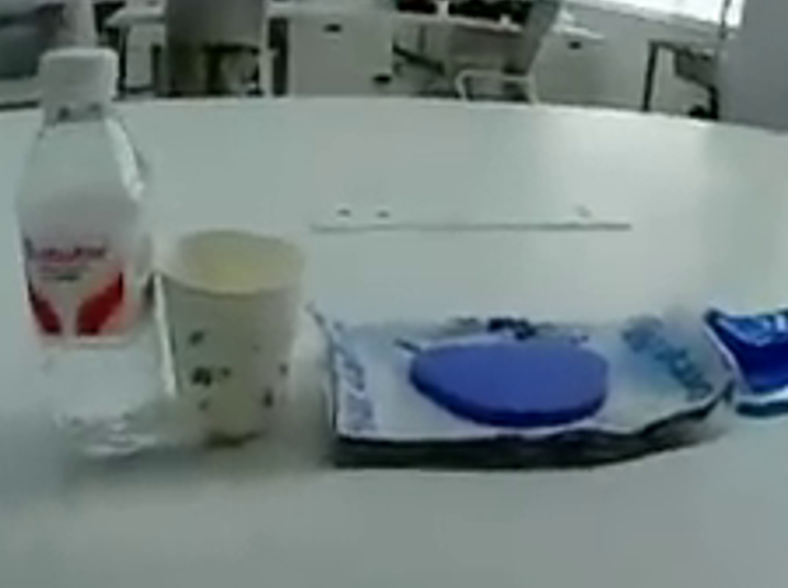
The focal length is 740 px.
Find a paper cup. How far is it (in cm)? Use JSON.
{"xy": [236, 341], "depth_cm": 30.7}
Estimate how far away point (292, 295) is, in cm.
31.1
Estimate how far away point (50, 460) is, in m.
0.31
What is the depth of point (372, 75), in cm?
326.4
